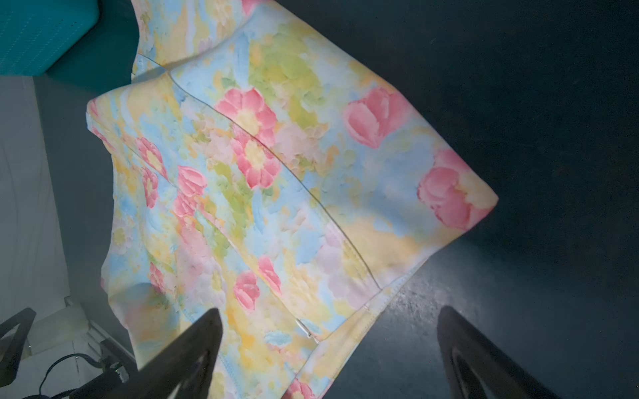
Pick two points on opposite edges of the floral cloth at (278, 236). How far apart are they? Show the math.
True span ≈ 30.6 cm
Endpoints: (115, 89), (373, 322)
Apparent span = √((373 - 115)² + (322 - 89)²) = 348 px
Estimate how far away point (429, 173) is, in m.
0.107
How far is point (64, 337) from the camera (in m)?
0.457
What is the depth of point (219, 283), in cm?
22.2
